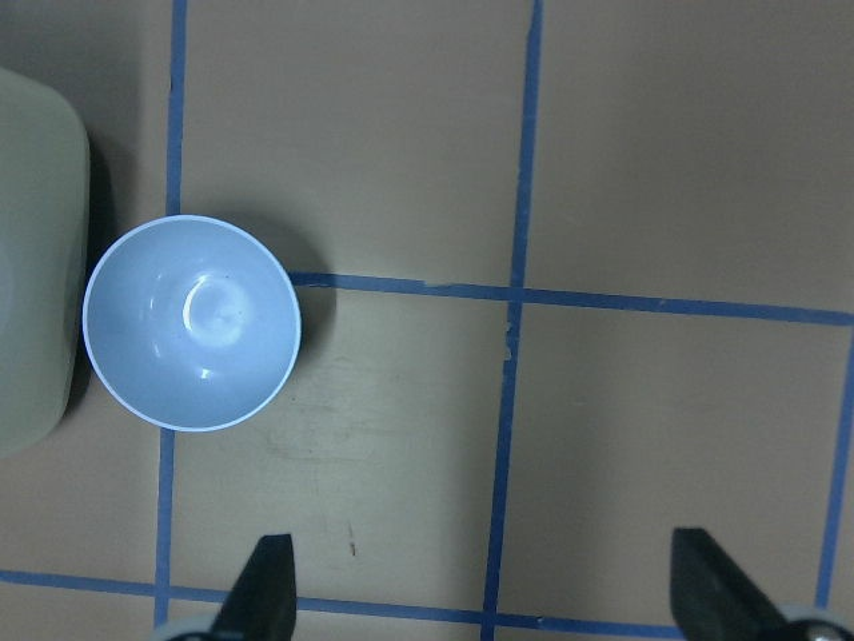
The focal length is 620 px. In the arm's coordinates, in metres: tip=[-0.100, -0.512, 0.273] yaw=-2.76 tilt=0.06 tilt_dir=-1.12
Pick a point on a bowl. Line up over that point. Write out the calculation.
Bowl: pixel (191, 307)
Where the gripper would land: (453, 383)
Gap right in the image ~ -0.184 m
Gap up in the image ~ 0.057 m
Image right, in the arm's axes = (cos(yaw), sin(yaw)) = (cos(-2.76), sin(-2.76)) = (-0.928, -0.372)
Image up, in the arm's axes = (-sin(yaw), cos(yaw)) = (0.372, -0.928)
Move = gap right * image right + gap up * image up = -0.184 * (-0.928, -0.372) + 0.057 * (0.372, -0.928) = (0.192, 0.016) m
Goal = tip + move = (-0.100, -0.512) + (0.192, 0.016) = (0.092, -0.496) m
Distance to move = sqrt(0.192**2 + 0.016**2) = 0.193 m
Lined up to begin with (within 0.02 m)? 0.193 >= 0.02, so no
